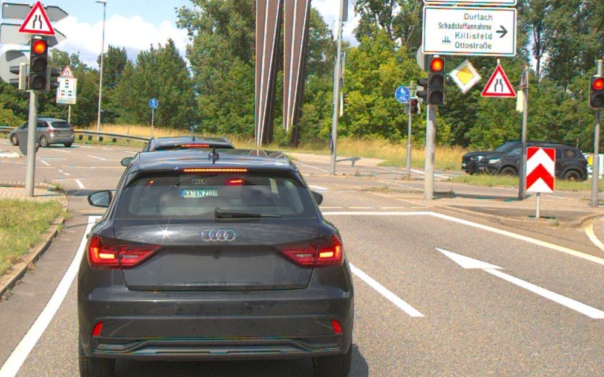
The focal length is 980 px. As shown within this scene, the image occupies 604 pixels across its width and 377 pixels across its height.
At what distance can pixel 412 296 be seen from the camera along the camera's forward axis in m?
9.53

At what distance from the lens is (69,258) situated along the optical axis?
1212 cm

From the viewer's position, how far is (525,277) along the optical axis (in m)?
11.0

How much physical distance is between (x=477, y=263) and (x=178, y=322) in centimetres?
702

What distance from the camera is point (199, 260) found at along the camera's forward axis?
5841 mm

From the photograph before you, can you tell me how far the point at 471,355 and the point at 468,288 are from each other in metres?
3.24

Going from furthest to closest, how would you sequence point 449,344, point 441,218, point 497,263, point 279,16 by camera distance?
point 279,16 → point 441,218 → point 497,263 → point 449,344

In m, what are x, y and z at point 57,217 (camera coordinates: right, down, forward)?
(-4.16, 0.47, 16.42)

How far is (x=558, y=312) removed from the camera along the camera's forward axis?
29.4ft

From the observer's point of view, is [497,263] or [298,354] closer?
[298,354]

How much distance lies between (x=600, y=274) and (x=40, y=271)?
251 inches

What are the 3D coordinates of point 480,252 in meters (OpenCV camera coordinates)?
(2.35, 0.80, 13.19)

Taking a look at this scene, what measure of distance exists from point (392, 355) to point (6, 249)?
5.91m

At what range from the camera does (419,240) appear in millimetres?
14472

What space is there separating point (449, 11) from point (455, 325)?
653 inches

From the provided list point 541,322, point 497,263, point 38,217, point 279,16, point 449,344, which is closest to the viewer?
point 449,344

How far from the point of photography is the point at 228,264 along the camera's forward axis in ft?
19.1

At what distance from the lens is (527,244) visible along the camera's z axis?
1441cm

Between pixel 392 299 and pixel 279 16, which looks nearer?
pixel 392 299

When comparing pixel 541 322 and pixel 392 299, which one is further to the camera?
pixel 392 299

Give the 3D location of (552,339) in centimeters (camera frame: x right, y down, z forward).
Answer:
(192, 111, 780)

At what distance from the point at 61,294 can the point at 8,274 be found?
1.08 metres

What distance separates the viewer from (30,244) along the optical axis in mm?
12231
